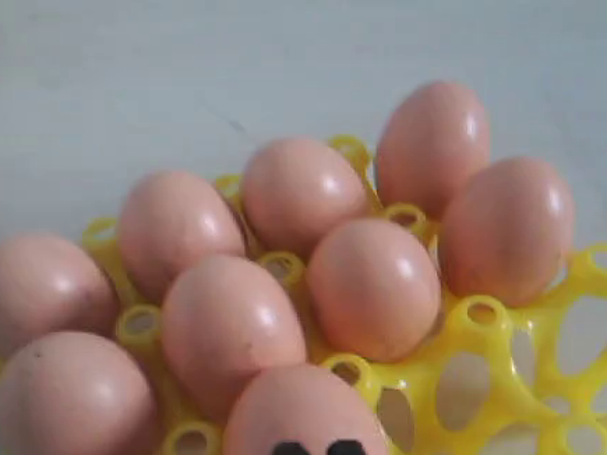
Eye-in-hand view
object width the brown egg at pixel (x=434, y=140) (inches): 1.9
